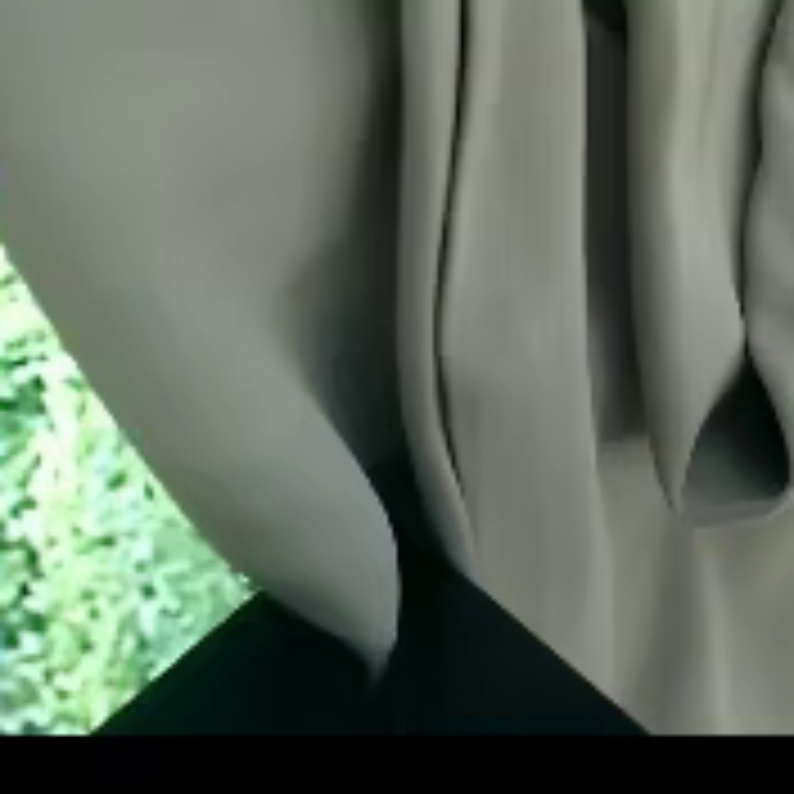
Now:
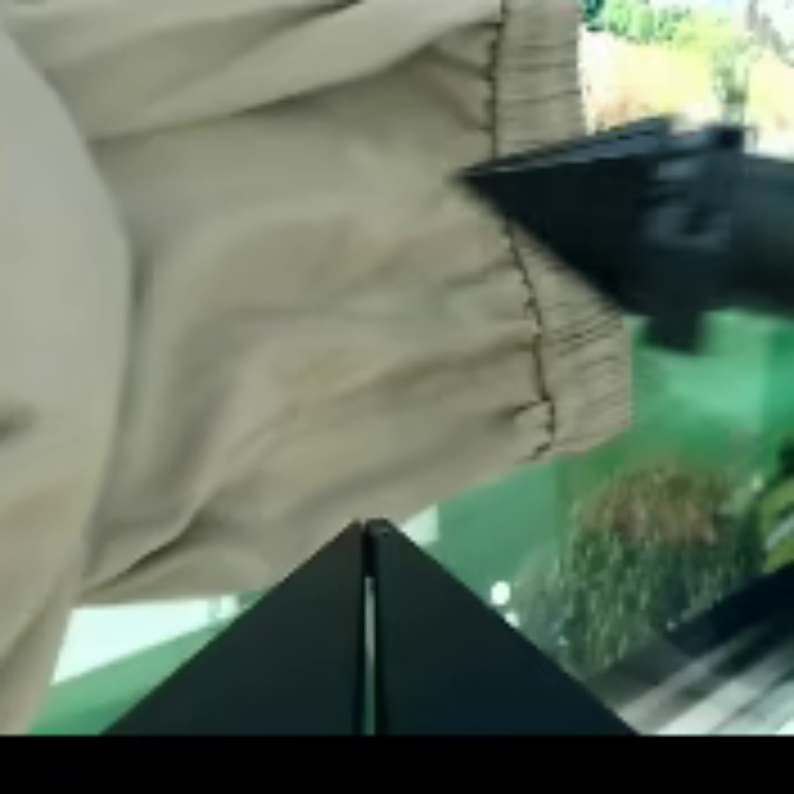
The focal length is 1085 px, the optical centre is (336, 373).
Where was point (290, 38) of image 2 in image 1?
out of view
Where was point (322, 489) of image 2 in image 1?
out of view
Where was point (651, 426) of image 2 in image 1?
out of view
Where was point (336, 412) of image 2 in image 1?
out of view
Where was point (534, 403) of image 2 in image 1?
out of view
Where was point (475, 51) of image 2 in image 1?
out of view
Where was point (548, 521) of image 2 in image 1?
out of view
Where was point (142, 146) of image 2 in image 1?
out of view
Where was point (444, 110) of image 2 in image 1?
out of view
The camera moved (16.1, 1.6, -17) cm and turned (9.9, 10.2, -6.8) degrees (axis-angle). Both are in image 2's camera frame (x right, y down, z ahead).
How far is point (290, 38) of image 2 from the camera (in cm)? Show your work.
Match in image 1: out of view, so can't triangulate
Depth by eye ~ 42.9 cm
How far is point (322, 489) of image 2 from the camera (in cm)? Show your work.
Match in image 1: out of view, so can't triangulate
Depth by eye ~ 46.2 cm
